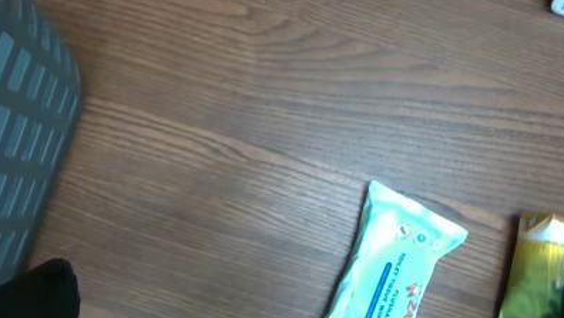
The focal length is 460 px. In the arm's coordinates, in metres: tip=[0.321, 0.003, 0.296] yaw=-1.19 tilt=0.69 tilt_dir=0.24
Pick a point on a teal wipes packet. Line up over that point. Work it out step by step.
Teal wipes packet: at (406, 236)
Going straight down, the gripper lands at: (269, 244)
Error right in the picture ~ 0.109 m
Error up in the picture ~ 0.008 m
Picture right, in the arm's axes = (cos(yaw), sin(yaw)) = (cos(-1.19), sin(-1.19)) = (0.372, -0.928)
Picture up, in the arm's axes = (-sin(yaw), cos(yaw)) = (0.928, 0.372)
Move = error right * picture right + error up * picture up = 0.109 * (0.372, -0.928) + 0.008 * (0.928, 0.372) = (0.048, -0.098) m
Goal = tip + move = (0.321, 0.003) + (0.048, -0.098) = (0.369, -0.095) m
Length of the move = sqrt(0.048**2 + (-0.098)**2) = 0.109 m
Lined up already (within 0.02 m)? 0.109 >= 0.02, so no
